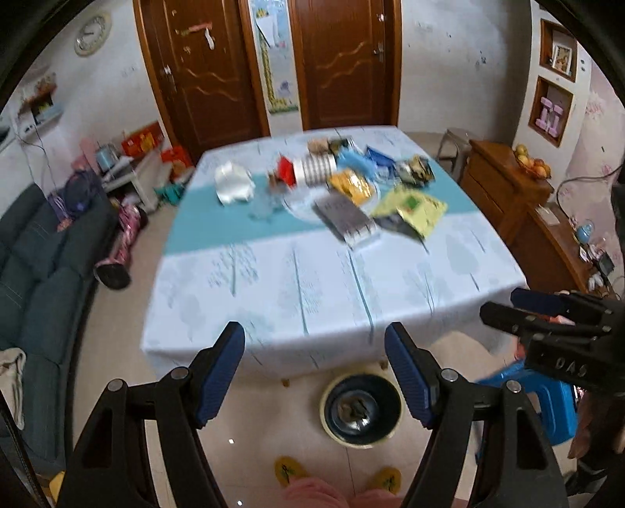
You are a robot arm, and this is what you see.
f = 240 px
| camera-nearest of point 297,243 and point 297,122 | point 297,243 |
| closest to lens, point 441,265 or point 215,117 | point 441,265 |
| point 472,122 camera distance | 190.6 centimetres |
